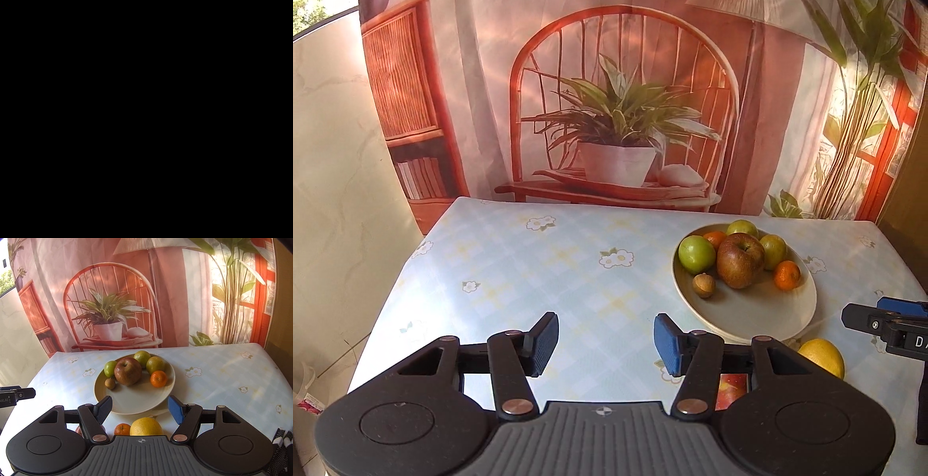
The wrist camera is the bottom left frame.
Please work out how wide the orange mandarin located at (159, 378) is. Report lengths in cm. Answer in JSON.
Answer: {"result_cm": 3.8}
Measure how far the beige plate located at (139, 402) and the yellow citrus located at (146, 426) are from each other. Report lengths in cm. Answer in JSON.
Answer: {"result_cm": 9.5}
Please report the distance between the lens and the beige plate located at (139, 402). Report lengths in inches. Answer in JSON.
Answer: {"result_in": 11.4}
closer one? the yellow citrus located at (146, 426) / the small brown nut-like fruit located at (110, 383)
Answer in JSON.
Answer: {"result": "yellow citrus"}
